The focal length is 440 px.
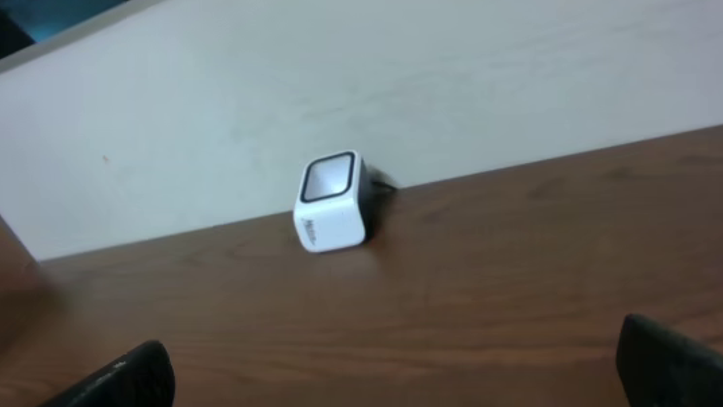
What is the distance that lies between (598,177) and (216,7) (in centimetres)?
52.5

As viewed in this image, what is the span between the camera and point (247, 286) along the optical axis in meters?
0.541

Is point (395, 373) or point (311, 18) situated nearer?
point (395, 373)

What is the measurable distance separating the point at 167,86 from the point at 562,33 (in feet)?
1.793

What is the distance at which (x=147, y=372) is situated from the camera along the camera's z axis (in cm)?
8.7

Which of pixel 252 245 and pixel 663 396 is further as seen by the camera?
pixel 252 245

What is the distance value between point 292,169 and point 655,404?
0.620 meters

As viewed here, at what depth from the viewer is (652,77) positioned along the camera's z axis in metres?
0.478

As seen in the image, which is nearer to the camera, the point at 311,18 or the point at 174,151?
the point at 311,18

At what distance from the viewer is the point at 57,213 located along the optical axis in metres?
0.875

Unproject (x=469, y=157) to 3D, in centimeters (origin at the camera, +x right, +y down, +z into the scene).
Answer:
(14.6, -6.3, 58.4)

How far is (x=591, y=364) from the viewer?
28.9 centimetres

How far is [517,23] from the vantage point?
0.490 meters

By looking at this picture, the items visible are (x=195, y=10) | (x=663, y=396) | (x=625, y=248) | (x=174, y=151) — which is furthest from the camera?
(x=174, y=151)

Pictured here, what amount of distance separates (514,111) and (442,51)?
116mm

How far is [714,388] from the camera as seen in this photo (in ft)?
0.208

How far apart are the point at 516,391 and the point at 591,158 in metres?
0.350

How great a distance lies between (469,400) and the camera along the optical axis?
0.977 feet

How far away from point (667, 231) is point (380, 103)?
359mm

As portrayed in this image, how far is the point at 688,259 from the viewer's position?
340 millimetres

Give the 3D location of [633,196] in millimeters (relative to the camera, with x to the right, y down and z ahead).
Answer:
(280, -8, 435)

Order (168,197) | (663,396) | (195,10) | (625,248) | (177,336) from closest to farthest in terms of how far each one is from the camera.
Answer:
(663,396) < (625,248) < (177,336) < (195,10) < (168,197)

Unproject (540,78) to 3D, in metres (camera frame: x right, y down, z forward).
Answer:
(0.214, -0.148, 0.510)
